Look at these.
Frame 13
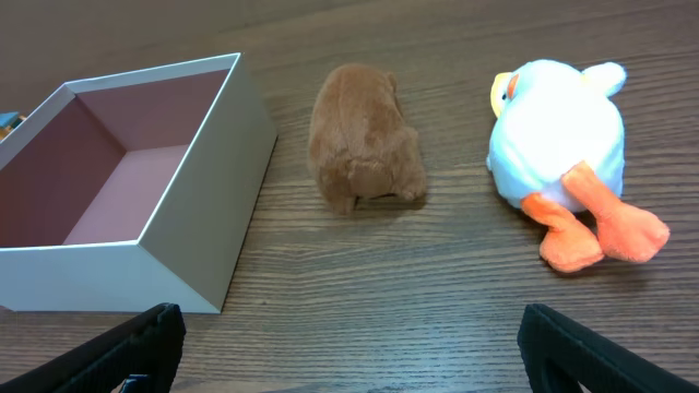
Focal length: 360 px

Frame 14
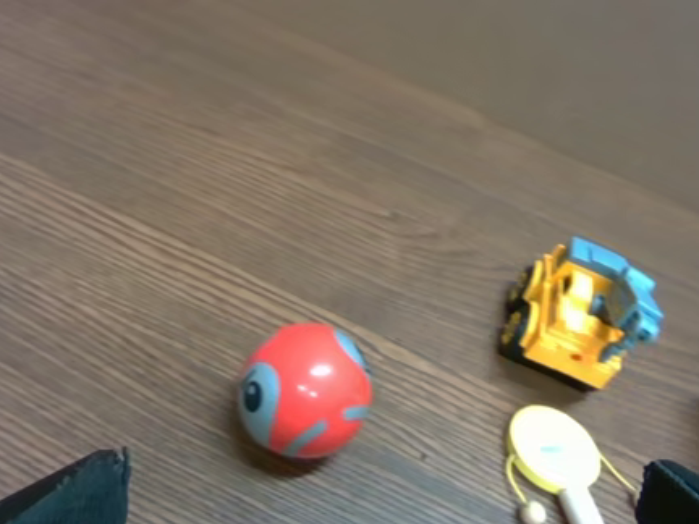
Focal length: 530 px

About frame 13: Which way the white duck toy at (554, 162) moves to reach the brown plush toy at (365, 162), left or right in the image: left.
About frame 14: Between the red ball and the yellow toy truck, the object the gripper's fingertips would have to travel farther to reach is the yellow toy truck.
